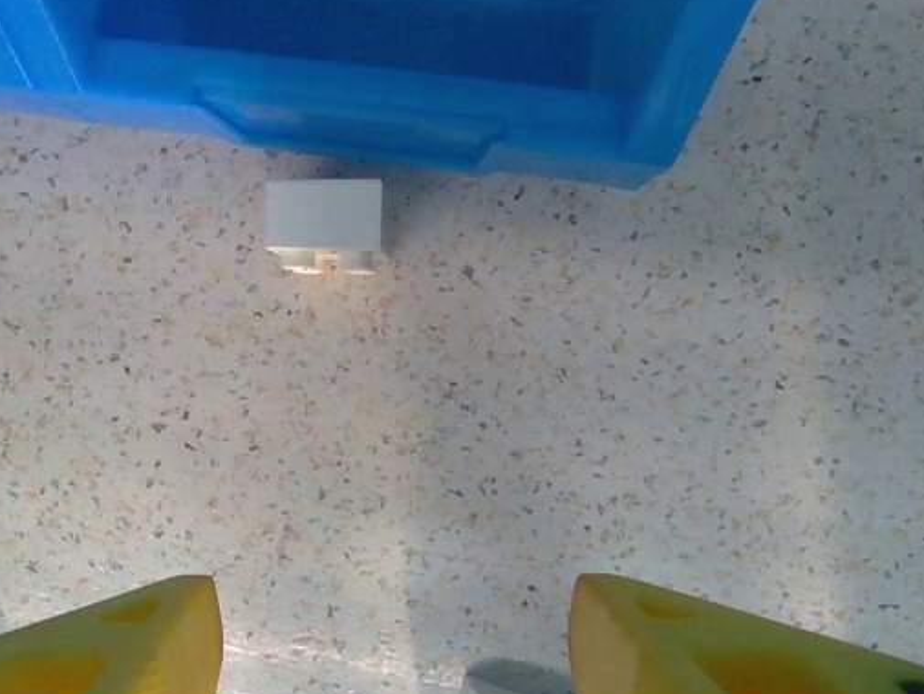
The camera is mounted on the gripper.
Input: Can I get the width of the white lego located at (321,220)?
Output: 2.2cm.
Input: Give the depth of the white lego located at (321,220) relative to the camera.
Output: 19.3cm.
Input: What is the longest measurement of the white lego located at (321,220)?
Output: 3.1cm.
